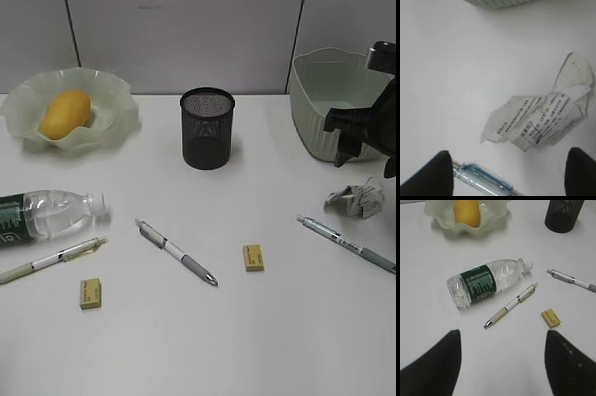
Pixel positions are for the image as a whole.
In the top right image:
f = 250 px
If the jaws kept going straight ahead, would they pass within 3.7 centimetres of the paper at (540, 119)?
=> yes
teleop check: sideways distance from claw to the pen at (501, 195)?
=> Something like 0.6 centimetres left.
How far does the hand need to go straight ahead to be even with the pen at (501, 195)?
=> Something like 6.0 centimetres.
